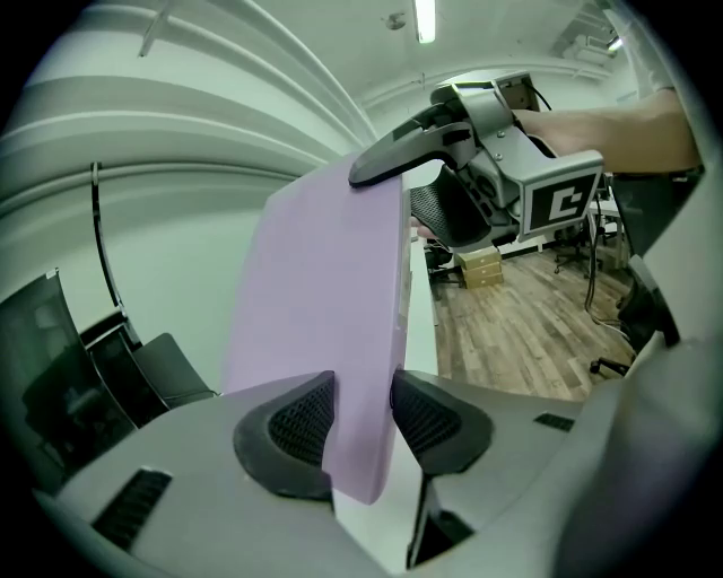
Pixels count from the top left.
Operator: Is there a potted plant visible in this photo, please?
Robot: No, there is no potted plant in view.
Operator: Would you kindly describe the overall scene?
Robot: A gripper's jaws hold the lower end of a flat, pale purple object in an indoor room, while a second gripper near a person's arm grasps its upper edge. Behind them are pale walls, dark chairs and a ceiling light.
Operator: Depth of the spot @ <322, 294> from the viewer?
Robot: 0.128 metres
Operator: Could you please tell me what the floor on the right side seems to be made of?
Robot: The floor appears to be wood or wood-look planks.
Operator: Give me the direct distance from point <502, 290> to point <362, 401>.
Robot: 2.191 metres
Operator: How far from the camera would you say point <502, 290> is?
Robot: 1.622 metres
